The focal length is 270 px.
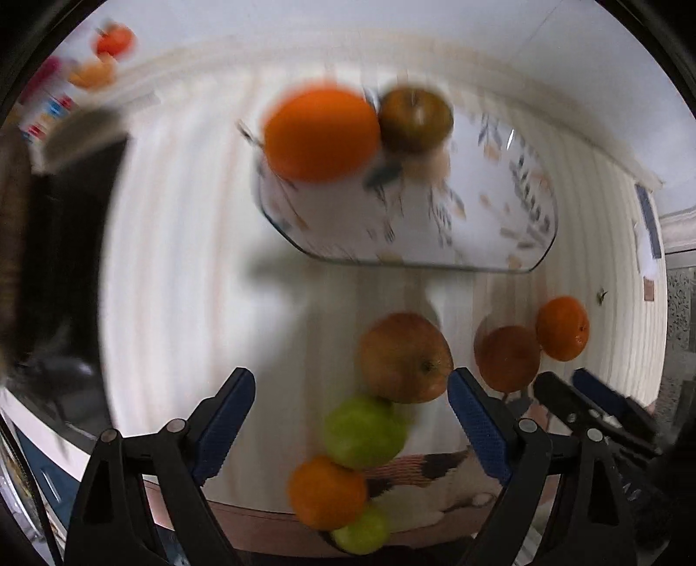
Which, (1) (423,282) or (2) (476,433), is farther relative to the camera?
(1) (423,282)

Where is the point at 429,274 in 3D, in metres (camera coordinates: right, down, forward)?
(0.063, -0.017, 0.209)

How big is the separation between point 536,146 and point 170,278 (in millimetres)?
413

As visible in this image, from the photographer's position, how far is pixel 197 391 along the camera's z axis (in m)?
0.191

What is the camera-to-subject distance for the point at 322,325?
201mm

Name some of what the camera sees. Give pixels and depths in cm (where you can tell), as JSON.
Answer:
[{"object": "green apple", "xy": [363, 430], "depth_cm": 15.9}, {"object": "red apple", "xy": [404, 356], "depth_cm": 15.3}, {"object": "dark apple", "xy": [415, 119], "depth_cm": 14.2}, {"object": "patterned glass tray", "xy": [500, 227]}, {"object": "bright orange", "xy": [563, 328], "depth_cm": 18.3}]

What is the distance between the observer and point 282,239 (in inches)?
7.85

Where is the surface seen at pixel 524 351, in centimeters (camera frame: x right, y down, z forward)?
(13.4, 4.4, 17.2)

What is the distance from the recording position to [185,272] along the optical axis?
192 millimetres

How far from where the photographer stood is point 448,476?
20.8cm

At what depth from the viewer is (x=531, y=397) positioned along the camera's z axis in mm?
217

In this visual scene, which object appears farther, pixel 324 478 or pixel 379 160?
pixel 379 160

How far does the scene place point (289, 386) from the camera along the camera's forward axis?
0.651 feet

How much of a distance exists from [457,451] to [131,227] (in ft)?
1.252

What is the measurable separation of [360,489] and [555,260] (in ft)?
0.943

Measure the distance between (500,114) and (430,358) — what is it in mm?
287

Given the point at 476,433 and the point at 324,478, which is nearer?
the point at 476,433

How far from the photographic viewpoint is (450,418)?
8.24 inches
